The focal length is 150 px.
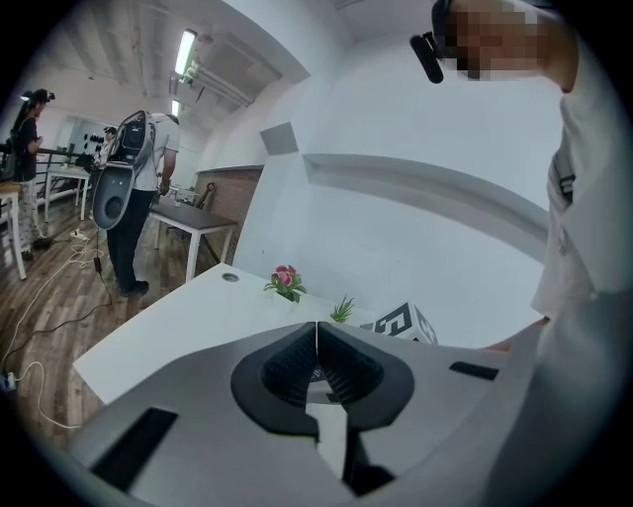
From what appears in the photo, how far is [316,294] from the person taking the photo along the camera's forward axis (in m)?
0.944

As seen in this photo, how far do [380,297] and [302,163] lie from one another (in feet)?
3.247

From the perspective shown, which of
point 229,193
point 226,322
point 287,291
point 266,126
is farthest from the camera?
point 229,193

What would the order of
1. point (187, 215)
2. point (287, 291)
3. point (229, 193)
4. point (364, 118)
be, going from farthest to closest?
point (229, 193)
point (187, 215)
point (364, 118)
point (287, 291)

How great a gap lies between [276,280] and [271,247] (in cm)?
64.7

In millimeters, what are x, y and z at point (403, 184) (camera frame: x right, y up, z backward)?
(468, 357, -696)

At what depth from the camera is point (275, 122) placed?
2.833 feet

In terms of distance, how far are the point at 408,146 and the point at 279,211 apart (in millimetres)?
838

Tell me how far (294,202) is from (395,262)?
76.8 cm

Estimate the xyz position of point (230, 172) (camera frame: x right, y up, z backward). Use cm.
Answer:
(-142.0, 131.5, -213.9)

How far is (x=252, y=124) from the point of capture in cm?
167.3

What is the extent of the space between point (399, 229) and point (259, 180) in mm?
1116

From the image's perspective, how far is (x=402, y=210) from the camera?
69.6 cm

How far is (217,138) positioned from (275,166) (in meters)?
3.684

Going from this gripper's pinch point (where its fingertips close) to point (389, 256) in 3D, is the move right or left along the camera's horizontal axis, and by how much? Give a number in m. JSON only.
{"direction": "right", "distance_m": 0.368}

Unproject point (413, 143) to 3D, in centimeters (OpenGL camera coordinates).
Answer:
(45.2, 49.9, -52.5)

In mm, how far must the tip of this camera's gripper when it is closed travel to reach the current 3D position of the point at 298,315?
406

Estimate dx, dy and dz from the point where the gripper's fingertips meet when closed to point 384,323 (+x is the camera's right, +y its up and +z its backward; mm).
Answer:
(76, -35, -53)

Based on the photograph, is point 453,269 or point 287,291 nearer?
point 287,291

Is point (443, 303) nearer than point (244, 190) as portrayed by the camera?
Yes

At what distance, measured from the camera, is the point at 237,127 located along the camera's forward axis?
2.038m

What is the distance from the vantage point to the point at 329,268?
909mm

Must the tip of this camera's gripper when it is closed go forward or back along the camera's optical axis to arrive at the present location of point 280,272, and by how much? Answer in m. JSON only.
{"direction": "forward", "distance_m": 0.328}

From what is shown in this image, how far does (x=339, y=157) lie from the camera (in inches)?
31.37

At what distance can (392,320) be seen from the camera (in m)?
0.156

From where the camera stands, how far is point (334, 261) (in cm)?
89.4

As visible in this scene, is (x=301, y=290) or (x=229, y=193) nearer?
(x=301, y=290)
